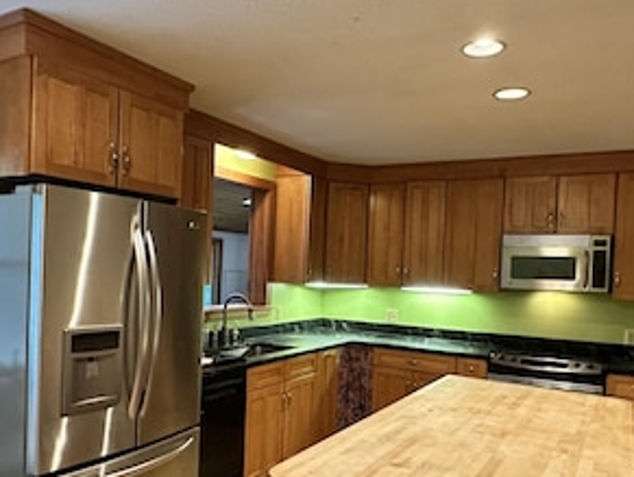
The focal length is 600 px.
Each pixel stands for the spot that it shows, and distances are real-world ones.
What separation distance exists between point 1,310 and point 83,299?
0.31 metres

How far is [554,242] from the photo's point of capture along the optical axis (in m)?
4.48

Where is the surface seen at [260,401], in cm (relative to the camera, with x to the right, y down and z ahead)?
(-37, 105, 371)

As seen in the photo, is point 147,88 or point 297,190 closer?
point 147,88

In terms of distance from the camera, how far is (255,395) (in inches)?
144

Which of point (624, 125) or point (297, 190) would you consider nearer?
point (624, 125)

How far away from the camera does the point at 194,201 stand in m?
3.58

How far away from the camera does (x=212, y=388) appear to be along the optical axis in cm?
326

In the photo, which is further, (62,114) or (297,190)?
(297,190)

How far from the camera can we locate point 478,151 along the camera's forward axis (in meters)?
4.54

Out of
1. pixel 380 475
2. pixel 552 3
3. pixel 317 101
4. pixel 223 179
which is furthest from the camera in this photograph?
pixel 223 179

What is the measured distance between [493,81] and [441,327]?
2.88m

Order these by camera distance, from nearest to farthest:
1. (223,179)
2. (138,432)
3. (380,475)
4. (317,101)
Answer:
(380,475)
(138,432)
(317,101)
(223,179)

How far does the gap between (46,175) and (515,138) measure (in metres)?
2.96

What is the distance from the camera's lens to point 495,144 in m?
4.30

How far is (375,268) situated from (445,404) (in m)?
2.73

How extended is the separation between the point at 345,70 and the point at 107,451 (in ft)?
6.37

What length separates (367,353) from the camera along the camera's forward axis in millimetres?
4863

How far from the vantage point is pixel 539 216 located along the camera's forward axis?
4.59m

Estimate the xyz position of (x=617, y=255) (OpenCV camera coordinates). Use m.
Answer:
(2.12, 0.15, 4.32)

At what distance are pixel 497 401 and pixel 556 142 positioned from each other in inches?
87.6

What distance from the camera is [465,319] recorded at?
5.21 metres

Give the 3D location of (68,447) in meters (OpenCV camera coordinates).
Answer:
(-0.95, 0.81, 2.19)
